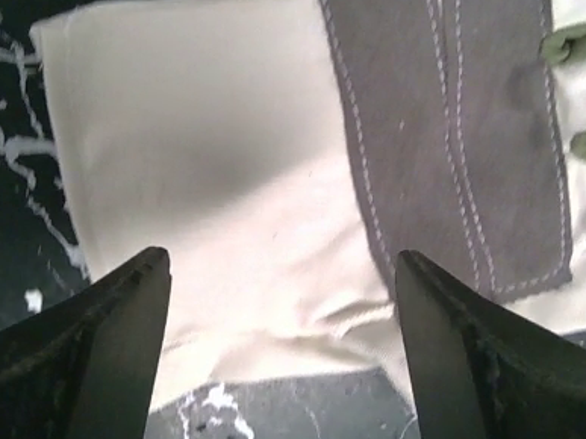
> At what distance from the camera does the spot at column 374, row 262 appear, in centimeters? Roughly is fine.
21 cm
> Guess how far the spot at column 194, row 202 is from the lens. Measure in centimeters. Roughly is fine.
19 cm
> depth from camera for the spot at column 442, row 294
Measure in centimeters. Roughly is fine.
11 cm
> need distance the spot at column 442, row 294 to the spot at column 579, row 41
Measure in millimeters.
131 mm
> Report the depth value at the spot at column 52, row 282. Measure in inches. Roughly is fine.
7 in
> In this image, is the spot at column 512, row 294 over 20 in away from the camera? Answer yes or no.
No
